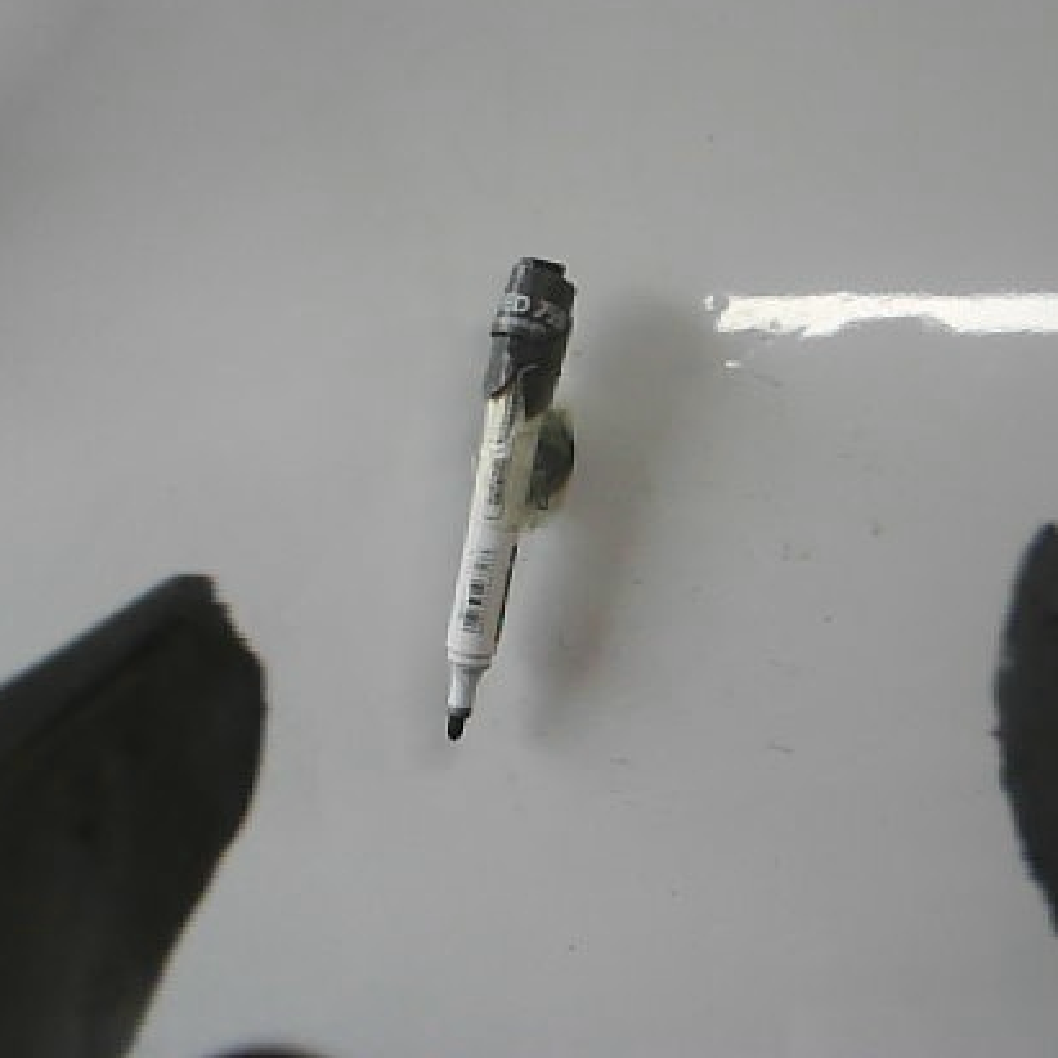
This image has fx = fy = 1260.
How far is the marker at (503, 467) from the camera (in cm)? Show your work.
Physical size ≈ 13.7 cm
Edge pixels: (450, 737), (544, 262)
Size in pixels = √((544 − 450)² + (737 − 262)²) = 484 px
Depth = focal length × physical size / size in pixels = 1260 × 13.7 / 484 = 35.7 cm
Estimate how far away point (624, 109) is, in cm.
37.8
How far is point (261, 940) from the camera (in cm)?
37.3
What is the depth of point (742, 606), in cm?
37.3
